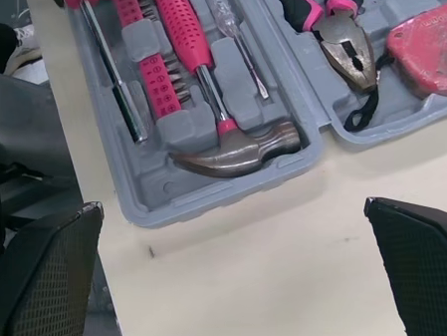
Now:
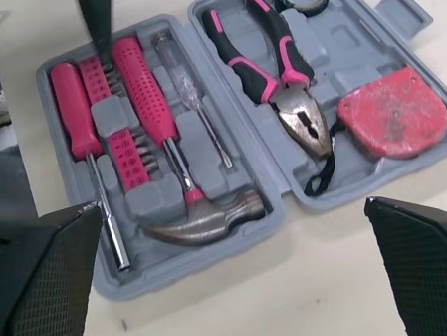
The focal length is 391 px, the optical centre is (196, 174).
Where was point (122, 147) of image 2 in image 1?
[154, 73]
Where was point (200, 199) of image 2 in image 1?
[233, 130]
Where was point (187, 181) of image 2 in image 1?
[220, 111]
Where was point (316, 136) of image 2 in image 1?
[360, 68]
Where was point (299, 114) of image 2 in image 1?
[344, 44]
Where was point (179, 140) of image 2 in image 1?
[214, 68]
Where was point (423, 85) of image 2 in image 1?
out of view
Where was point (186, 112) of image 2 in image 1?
[222, 39]
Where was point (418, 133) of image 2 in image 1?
out of view
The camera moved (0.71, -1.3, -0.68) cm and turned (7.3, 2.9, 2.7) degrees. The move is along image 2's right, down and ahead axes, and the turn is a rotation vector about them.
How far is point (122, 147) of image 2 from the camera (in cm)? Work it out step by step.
In image 1: (154, 73)
Lens distortion: small
With the camera's turn undone = (154, 73) rotated by (-7.3, -2.9, -2.7) degrees = (132, 127)
Shift in y = 127 - 147 = -20 px
Pixels from centre = 127 - 174 = -47 px
Depth = (focal length × move down - pixels from centre × move ahead) / shift = (391 × (-1.3) - (-47) × (-0.68)) / (-20) = (-508.3 - 31.96) / (-20) = -540.26 / (-20) = 27.0 cm
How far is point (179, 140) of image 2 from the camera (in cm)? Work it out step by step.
In image 1: (214, 68)
Lens distortion: small
With the camera's turn undone = (214, 68) rotated by (-7.3, -2.9, -2.7) degrees = (190, 120)
Shift in y = 120 - 140 = -20 px
Pixels from centre = 120 - 174 = -54 px
Depth = (focal length × move down - pixels from centre × move ahead) / shift = (391 × (-1.3) - (-54) × (-0.68)) / (-20) = (-508.3 - 36.72) / (-20) = -545.02 / (-20) = 27.3 cm
